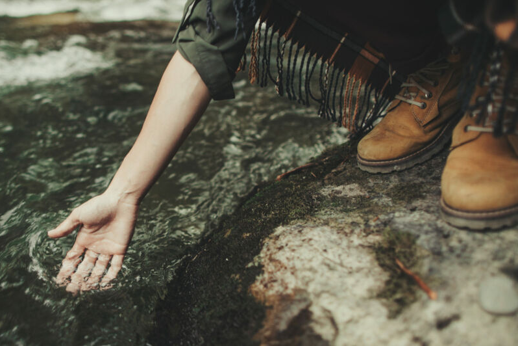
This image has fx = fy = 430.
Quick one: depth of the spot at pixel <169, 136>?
60.0 centimetres
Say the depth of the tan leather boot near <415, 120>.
71.2 centimetres
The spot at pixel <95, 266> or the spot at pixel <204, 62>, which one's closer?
the spot at pixel <204, 62>
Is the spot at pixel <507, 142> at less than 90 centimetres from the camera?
yep
